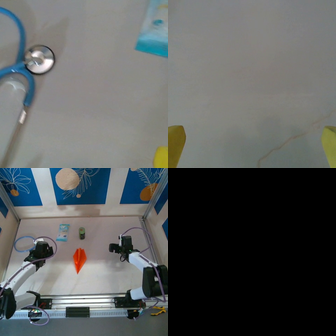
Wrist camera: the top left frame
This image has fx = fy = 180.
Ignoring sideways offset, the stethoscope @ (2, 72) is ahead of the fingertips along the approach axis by 16.7cm.
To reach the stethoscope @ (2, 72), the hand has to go left.
